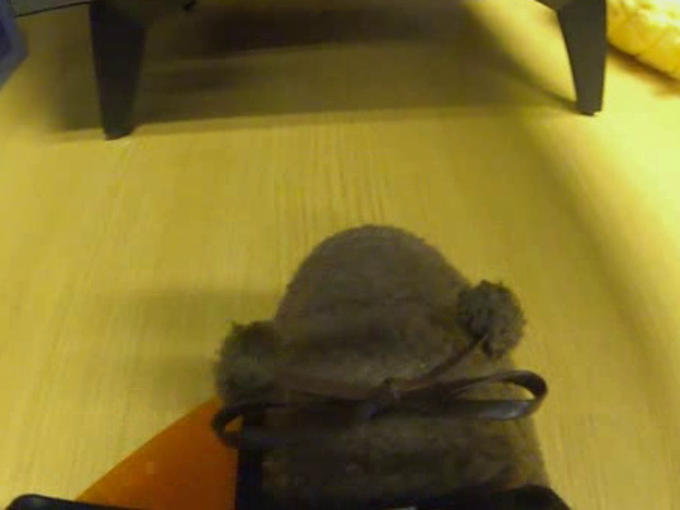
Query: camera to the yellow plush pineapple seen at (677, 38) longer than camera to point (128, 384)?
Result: yep
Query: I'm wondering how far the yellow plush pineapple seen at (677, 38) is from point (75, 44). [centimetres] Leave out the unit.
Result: 60
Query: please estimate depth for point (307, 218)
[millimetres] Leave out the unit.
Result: 256
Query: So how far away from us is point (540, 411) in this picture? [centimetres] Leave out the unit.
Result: 18
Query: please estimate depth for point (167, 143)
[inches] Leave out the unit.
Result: 12
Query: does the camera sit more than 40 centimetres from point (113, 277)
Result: nope
